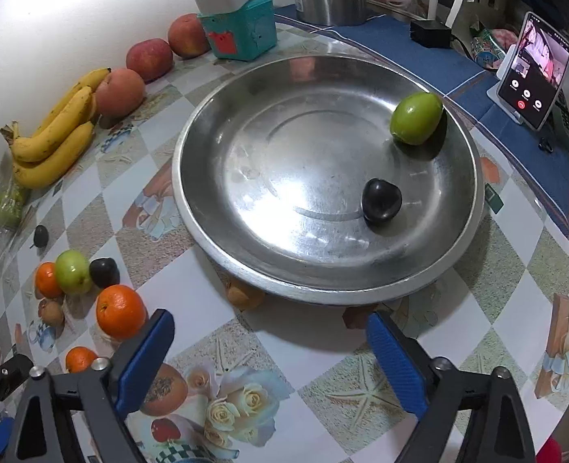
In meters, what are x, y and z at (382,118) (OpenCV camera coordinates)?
(0.089, -0.102, 0.197)

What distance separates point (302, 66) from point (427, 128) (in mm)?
131

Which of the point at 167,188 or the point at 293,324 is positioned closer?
the point at 293,324

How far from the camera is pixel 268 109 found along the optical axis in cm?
21.5

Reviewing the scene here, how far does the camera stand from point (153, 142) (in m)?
0.219

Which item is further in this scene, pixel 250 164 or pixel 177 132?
pixel 177 132

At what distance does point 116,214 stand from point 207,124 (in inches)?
4.59

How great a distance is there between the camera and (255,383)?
13.0cm

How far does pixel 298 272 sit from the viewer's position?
0.489 ft

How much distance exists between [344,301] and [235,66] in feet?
0.980

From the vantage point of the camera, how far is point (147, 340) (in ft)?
0.247

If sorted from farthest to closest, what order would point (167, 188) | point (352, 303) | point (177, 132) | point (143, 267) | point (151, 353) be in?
point (177, 132), point (167, 188), point (143, 267), point (352, 303), point (151, 353)

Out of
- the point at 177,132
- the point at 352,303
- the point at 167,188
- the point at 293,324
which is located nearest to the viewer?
the point at 352,303

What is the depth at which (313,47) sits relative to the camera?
26.2cm

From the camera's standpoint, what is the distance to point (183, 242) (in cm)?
17.3

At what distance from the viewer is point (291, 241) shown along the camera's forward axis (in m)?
0.163

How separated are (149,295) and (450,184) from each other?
24.0 cm

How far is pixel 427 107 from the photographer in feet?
0.504

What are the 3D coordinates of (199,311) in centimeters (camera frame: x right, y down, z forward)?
(-5.6, 5.3, 15.2)

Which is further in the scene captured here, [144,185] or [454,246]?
[144,185]

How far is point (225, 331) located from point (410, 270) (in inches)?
4.63

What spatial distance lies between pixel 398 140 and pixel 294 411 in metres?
0.216

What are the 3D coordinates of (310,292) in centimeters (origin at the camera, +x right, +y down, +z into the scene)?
(1.3, 3.0, 12.0)
